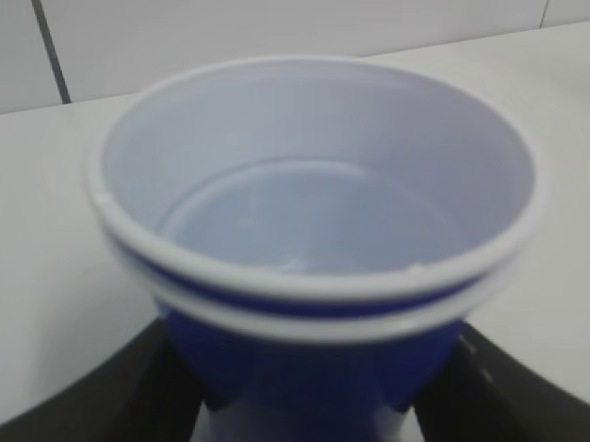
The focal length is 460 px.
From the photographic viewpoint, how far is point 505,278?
16.9 cm

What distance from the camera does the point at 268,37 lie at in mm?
312

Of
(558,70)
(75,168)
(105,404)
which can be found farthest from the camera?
(558,70)

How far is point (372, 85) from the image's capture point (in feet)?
0.350

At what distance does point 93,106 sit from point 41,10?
5.6cm

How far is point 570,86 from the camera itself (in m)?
0.308

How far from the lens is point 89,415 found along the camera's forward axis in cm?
6.9

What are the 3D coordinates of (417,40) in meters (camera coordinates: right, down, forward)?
(0.099, -0.145, 0.368)

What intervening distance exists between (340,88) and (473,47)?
307 mm

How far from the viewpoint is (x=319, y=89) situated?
4.35 inches

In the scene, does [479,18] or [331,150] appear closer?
[331,150]

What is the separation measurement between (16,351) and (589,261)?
0.201m

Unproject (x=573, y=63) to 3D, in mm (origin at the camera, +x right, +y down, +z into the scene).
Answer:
(206, -116, 340)

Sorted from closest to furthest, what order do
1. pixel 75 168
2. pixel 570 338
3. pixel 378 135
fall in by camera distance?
pixel 378 135 < pixel 570 338 < pixel 75 168

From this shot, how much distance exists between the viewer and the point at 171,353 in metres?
0.089

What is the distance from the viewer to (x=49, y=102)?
0.282 metres

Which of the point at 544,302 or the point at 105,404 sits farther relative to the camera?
the point at 544,302

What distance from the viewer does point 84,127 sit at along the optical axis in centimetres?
26.0

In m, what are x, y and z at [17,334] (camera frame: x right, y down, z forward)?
(-0.088, 0.036, 0.151)

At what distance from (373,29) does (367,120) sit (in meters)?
0.265

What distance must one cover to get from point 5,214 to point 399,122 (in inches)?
6.84

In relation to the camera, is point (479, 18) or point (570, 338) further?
point (479, 18)

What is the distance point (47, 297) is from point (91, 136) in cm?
11.7
